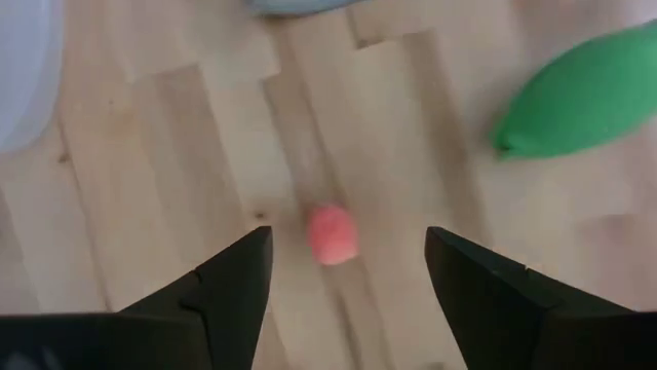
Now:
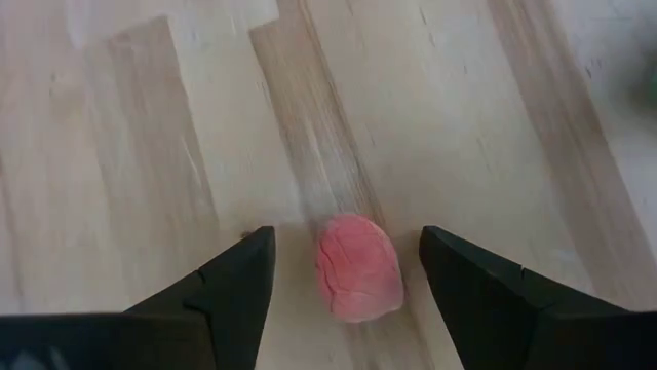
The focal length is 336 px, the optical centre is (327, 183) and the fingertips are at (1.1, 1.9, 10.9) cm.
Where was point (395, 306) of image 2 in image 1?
[352, 255]
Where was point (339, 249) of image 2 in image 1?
[320, 225]
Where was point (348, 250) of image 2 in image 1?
[326, 225]
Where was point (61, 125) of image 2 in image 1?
[118, 137]
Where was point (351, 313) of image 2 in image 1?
[328, 260]
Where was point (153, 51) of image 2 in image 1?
[188, 88]
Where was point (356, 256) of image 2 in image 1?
[331, 229]
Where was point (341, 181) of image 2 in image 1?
[319, 178]
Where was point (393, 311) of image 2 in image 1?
[351, 258]
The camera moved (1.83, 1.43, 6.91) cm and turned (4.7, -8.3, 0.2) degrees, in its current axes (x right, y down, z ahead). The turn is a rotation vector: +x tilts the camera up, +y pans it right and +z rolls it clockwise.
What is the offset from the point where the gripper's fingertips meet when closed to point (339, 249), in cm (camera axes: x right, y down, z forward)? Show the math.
Match in image 1: (320, 225)
Lens distortion: small
With the camera's turn undone = (320, 225) rotated by (-4.7, 8.3, -0.2) degrees = (369, 254)
Parallax in x = 369 − 339 = 30 px
Pixels from centre = 369 − 327 = 42 px
Depth = (focal length × move right − pixels from centre × move ahead) / parallax = (336 × 1.83 − 42 × 6.91) / 30 = (614.88 − 290.22) / 30 = 324.66 / 30 = 10.8 cm
Right of the camera = (x − centre x) × depth / focal length = (339 − 327) × 10.8 / 336 = 0.4 cm
Down from the camera = (y − centre y) × depth / focal length = (249 − 183) × 10.8 / 336 = 2.1 cm
From the fingertips = (right, down, depth) − fingertips = (0.4, 2.1, 10.8) − (1.1, 1.9, 10.9) = (-0.7, 0.2, -0.1) cm
Between the fingers? yes
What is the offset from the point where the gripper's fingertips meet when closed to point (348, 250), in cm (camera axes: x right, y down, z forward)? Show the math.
Match in image 1: (326, 225)
Lens distortion: small
With the camera's turn undone = (326, 225) rotated by (-4.7, 8.3, -0.2) degrees = (376, 254)
Parallax in x = 376 − 348 = 28 px
Pixels from centre = 376 − 327 = 49 px
Depth = (focal length × move right − pixels from centre × move ahead) / parallax = (336 × 1.83 − 49 × 6.91) / 28 = (614.88 − 338.59) / 28 = 276.29 / 28 = 9.9 cm
Right of the camera = (x − centre x) × depth / focal length = (348 − 327) × 9.9 / 336 = 0.6 cm
Down from the camera = (y − centre y) × depth / focal length = (250 − 183) × 9.9 / 336 = 2.0 cm
From the fingertips = (right, down, depth) − fingertips = (0.6, 2.0, 9.9) − (1.1, 1.9, 10.9) = (-0.5, 0.1, -1.0) cm
Between the fingers? yes
